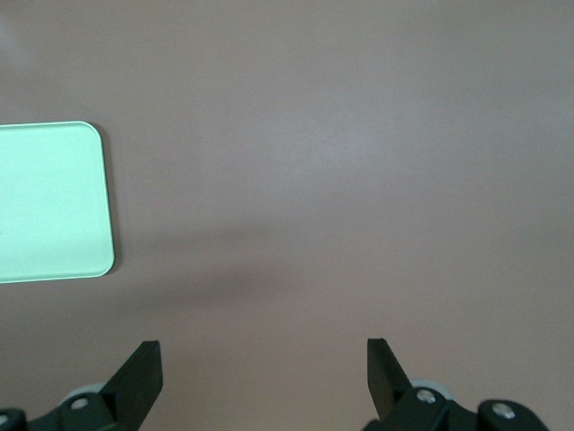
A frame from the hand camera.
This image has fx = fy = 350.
The scene depth at pixel (92,409) is 10.0 cm.
Behind pixel (20,415), at a greater camera distance, sits pixel (88,235), by 50.7 cm.
Depth comparison of pixel (150,389) and pixel (317,83): the farther is pixel (317,83).
The camera sees pixel (477,308) at a depth of 64.3 cm.
Relative to the camera, pixel (550,207) sits at a depth of 62.8 cm.
Pixel (92,409) lies at a distance from pixel (550,207) of about 75.5 cm.
